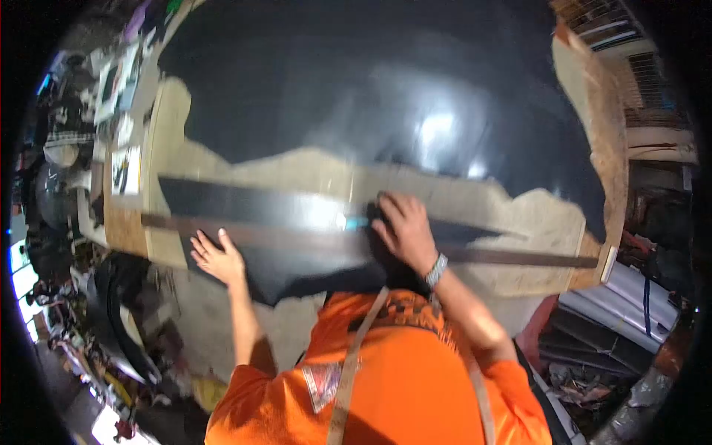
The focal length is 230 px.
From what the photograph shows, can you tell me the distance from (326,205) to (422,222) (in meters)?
0.21

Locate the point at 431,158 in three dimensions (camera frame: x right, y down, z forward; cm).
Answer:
(16.1, -16.1, 46.9)

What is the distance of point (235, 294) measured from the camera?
0.45m

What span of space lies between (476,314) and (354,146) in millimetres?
413

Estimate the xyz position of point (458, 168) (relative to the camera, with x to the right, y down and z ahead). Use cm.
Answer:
(22.8, -14.4, 47.3)

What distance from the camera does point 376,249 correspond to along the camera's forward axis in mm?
530

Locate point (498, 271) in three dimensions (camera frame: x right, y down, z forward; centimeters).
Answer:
(40.1, 11.6, 55.9)

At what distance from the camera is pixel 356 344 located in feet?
0.82

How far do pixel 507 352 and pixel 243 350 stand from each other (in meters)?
0.50

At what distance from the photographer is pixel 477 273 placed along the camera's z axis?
556 millimetres

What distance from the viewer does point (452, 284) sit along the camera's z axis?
0.38m

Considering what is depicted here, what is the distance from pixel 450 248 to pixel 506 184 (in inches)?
8.93

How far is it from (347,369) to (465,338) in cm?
23.9

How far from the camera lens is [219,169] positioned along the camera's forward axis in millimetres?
465

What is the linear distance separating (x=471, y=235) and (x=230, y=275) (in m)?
0.59

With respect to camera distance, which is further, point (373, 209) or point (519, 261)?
point (519, 261)

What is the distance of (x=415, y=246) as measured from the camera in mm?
412

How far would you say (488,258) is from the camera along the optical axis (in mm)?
547

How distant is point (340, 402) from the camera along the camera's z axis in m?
0.17
